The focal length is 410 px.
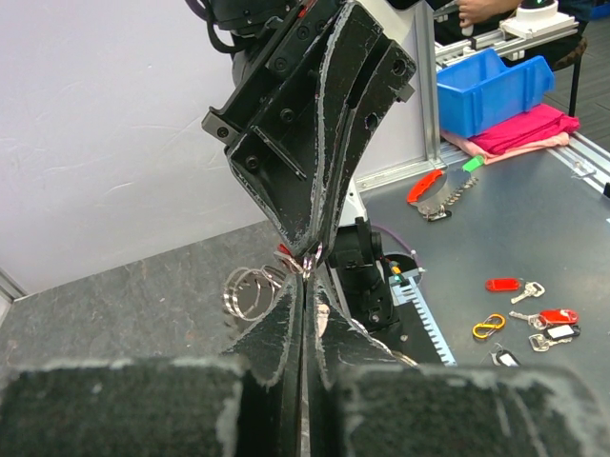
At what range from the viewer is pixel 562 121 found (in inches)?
33.93

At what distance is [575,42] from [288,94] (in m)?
1.487

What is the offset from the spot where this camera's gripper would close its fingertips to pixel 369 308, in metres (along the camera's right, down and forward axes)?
(0.101, 0.107, 0.497)

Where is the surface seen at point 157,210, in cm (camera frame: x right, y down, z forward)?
(-32.3, -3.9, 90.7)

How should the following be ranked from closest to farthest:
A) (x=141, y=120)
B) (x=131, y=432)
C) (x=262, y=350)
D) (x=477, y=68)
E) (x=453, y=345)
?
(x=131, y=432) → (x=262, y=350) → (x=453, y=345) → (x=141, y=120) → (x=477, y=68)

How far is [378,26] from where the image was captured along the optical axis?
19.4cm

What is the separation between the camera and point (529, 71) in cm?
85.0

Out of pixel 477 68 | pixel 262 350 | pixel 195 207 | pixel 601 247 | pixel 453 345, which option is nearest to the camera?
pixel 262 350

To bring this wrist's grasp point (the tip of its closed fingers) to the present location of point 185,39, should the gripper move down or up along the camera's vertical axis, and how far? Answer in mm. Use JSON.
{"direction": "up", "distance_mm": 346}

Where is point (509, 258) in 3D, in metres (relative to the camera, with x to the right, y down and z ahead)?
(0.334, 0.049, 0.667)

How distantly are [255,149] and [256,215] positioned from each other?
0.733 meters

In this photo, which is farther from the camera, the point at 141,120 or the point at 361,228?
the point at 141,120

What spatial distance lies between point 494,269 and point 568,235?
14.3cm

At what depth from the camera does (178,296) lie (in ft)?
2.635

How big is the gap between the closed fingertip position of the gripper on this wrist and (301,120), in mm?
93

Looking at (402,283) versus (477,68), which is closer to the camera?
(402,283)

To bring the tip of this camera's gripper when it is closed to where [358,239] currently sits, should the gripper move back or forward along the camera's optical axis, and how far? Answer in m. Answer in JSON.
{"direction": "forward", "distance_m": 0.447}

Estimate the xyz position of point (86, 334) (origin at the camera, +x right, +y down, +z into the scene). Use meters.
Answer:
(-0.419, 0.204, 0.789)

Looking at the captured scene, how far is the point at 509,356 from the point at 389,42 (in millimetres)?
487

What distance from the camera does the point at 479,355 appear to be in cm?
55.8

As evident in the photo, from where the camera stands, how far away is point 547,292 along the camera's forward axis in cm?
60.3

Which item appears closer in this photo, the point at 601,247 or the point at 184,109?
the point at 601,247

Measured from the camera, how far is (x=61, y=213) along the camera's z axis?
872 millimetres

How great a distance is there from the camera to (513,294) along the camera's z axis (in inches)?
24.18

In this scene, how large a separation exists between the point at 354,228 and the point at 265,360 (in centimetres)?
52.5

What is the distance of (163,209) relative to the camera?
0.907 metres

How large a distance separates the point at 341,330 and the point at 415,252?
660 mm
